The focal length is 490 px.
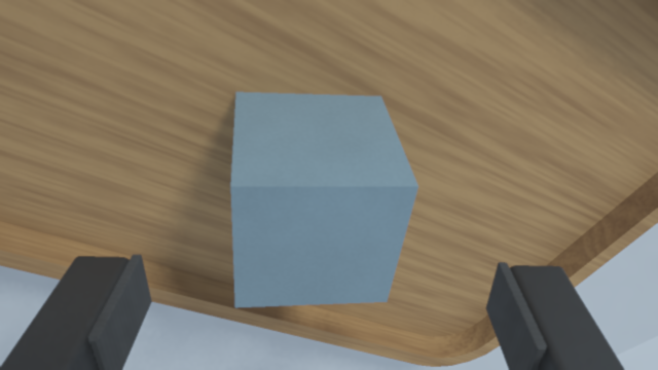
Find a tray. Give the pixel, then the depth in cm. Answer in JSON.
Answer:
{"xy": [458, 89], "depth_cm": 12.7}

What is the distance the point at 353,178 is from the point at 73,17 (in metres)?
0.070

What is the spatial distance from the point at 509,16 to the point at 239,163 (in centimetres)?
7.4

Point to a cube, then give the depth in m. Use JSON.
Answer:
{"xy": [317, 199], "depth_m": 0.096}

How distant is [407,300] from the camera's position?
0.600ft

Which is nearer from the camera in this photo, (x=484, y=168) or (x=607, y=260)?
(x=484, y=168)

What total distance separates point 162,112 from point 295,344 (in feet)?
0.382

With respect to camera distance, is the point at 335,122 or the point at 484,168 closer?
the point at 335,122

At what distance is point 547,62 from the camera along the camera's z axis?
12.5 cm

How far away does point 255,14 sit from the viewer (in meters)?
0.109

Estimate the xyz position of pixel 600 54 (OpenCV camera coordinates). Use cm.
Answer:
(7.1, -3.4, 12.6)

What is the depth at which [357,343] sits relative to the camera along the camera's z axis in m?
0.180

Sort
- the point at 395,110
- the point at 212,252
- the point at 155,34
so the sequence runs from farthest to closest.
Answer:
the point at 212,252 > the point at 395,110 > the point at 155,34

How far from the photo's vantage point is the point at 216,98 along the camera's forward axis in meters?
0.121

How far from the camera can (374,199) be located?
0.322 ft

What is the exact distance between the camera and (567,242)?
0.172m

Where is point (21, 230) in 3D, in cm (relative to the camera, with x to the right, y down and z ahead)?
(-8.7, 1.3, 13.8)

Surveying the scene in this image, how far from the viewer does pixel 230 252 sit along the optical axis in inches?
6.12

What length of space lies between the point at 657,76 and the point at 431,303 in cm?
10.5
